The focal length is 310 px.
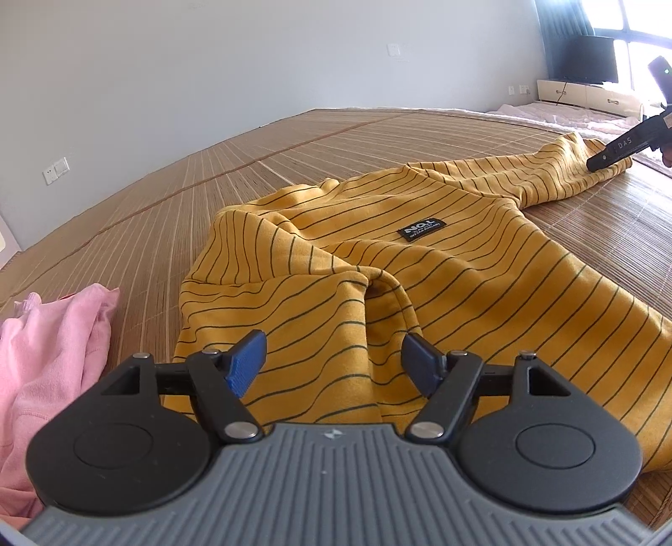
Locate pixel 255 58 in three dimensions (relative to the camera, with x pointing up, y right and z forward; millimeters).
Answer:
(1048, -400, 1317)

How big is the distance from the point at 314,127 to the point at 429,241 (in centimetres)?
77.0

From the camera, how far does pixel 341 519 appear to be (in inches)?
1.59

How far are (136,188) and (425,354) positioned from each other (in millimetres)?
1191

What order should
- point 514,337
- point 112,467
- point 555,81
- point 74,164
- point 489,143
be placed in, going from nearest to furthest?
point 112,467 < point 514,337 < point 489,143 < point 74,164 < point 555,81

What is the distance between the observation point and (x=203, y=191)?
58.4 cm

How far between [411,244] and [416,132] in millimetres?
426

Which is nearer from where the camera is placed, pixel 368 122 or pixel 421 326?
pixel 421 326

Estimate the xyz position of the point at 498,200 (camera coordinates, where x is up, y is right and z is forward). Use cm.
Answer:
(5.5, 14.3, 24.3)

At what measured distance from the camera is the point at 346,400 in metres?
0.126

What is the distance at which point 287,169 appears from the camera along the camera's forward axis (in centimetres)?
55.0

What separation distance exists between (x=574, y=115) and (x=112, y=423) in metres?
2.572

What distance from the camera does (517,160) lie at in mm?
313

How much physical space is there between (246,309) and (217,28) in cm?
163.3

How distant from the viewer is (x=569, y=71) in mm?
1865

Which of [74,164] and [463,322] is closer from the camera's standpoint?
[463,322]

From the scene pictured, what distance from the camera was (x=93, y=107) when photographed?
1068 mm

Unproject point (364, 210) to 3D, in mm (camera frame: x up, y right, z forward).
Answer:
(49, 28, 281)

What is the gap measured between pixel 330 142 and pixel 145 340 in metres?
0.560

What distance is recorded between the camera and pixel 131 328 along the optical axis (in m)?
0.250

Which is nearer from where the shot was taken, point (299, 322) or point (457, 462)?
point (457, 462)

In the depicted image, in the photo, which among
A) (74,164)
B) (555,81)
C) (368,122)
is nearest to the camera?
(368,122)

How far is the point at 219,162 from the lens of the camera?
822 millimetres
